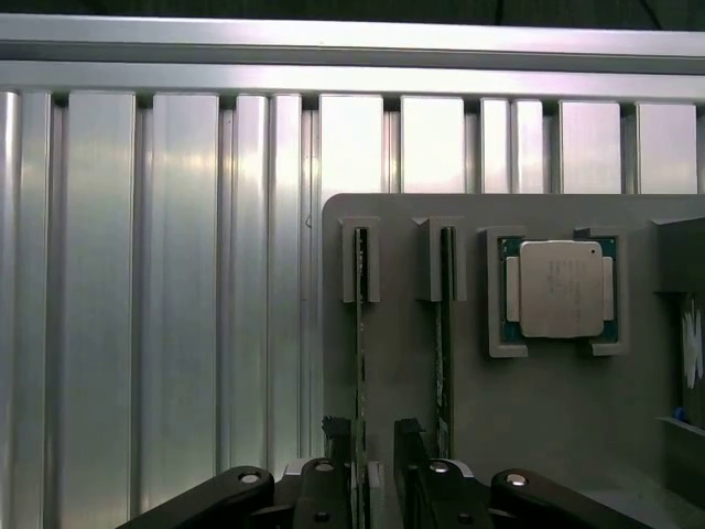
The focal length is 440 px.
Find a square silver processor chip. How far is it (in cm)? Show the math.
Position in the image: (559, 270)
Endpoints: (561, 240), (561, 337)
Span in the image = 337 - 240 = 97 px
Physical span: about 4.3 cm
Distance from the camera = focal length * physical span / span in the image = 440 * 4.3 / 97 = 19.5 cm
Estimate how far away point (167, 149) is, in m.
0.207
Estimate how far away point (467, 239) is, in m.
0.203
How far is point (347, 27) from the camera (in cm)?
21.2
